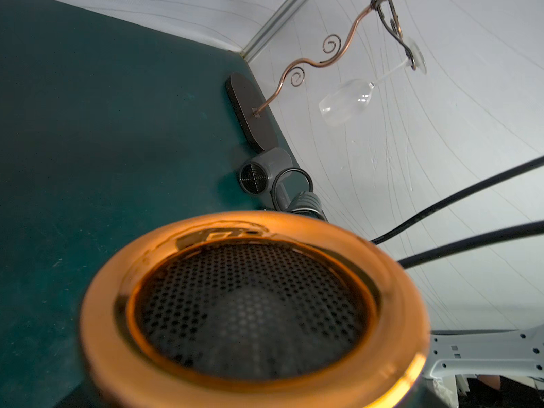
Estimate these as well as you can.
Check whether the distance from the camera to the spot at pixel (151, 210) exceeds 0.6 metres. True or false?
False
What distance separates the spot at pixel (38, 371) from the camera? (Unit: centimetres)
I'd estimate 17.1 centimetres.
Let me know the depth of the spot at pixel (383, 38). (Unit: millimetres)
It's about 583 millimetres away.
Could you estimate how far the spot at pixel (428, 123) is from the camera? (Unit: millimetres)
Looks like 603 millimetres.
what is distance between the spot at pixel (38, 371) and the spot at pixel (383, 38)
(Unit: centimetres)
80.1 centimetres
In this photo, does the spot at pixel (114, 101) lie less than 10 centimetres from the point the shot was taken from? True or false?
False
